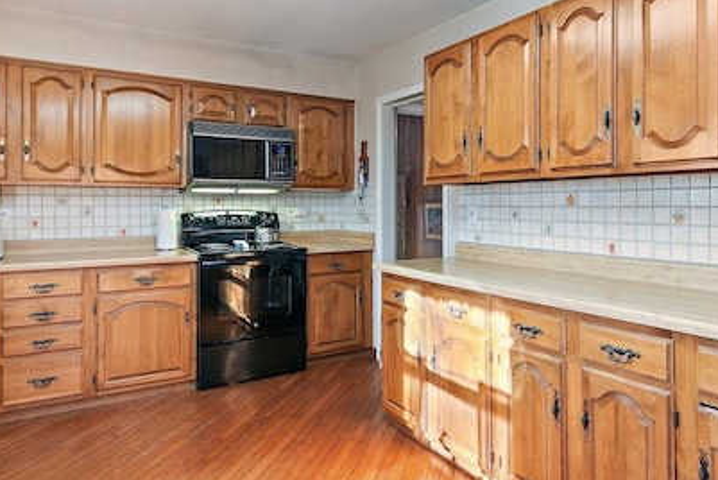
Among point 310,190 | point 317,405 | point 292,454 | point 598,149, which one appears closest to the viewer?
point 598,149

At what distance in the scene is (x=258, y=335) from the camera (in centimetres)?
367

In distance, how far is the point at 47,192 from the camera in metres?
3.55

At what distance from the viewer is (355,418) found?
119 inches

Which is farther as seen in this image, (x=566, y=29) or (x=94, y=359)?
(x=94, y=359)

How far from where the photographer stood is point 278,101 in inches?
158

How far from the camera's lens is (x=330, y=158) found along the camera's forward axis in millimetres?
4233

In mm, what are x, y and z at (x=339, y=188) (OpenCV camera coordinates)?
(-158, -444, 4290)

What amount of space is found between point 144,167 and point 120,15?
3.24 ft

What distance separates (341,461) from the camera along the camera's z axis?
99.5 inches

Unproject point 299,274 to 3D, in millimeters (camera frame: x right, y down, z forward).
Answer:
(-429, 246, 3813)

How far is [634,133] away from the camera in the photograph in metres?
1.79

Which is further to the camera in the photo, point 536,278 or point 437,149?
point 437,149

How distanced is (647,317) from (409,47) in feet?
9.10

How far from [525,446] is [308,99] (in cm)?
308

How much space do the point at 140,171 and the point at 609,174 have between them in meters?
2.96

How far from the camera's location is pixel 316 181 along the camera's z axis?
417 centimetres

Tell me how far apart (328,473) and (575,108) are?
1943 millimetres

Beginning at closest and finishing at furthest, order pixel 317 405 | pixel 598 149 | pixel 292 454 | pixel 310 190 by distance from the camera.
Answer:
pixel 598 149 → pixel 292 454 → pixel 317 405 → pixel 310 190

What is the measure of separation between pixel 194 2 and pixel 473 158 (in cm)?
193

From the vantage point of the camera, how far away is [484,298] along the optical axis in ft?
7.05

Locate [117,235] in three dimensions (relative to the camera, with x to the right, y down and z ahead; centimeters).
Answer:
(-174, -5, 377)

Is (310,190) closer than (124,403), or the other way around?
(124,403)
